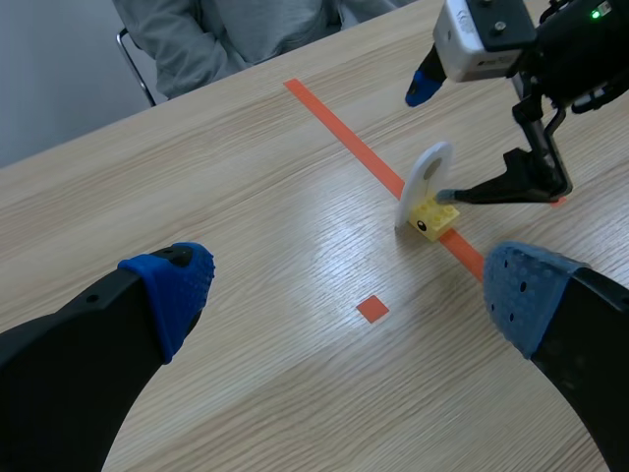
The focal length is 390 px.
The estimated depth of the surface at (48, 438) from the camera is 2.6 in.
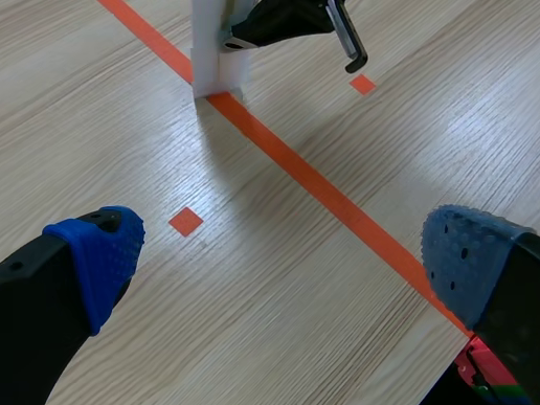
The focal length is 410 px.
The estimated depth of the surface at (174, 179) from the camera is 13.5 in.
